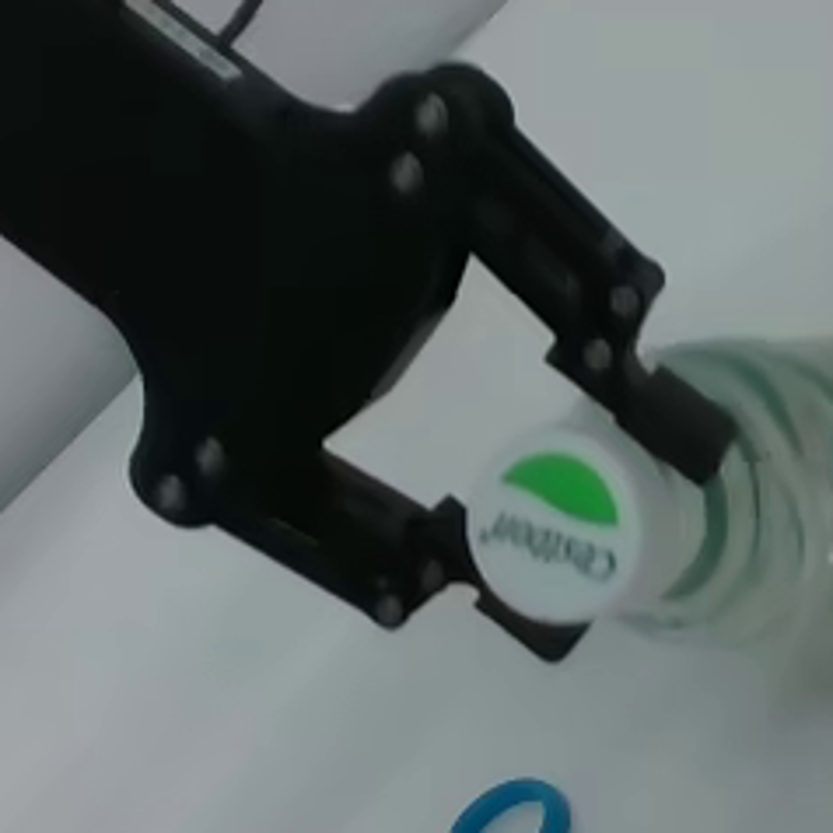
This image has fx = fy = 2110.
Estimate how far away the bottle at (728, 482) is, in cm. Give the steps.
Real size ≈ 5.7 cm
Opposite edges: (725, 343), (733, 641)
Size in the image = √((733 − 725)² + (641 − 343)²) = 298 px
Depth = focal length × real size ÷ size in the image = 2110 × 5.7 ÷ 298 = 40.4 cm
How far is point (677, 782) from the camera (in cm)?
49.1
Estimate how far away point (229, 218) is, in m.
0.336
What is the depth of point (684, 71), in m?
0.738
